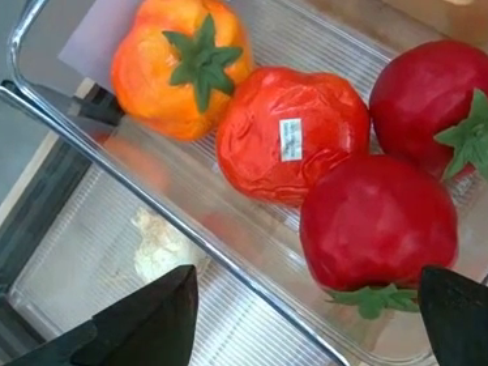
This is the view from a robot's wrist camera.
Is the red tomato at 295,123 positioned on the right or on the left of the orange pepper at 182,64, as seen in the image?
right
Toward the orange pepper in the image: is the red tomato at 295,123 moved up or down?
up
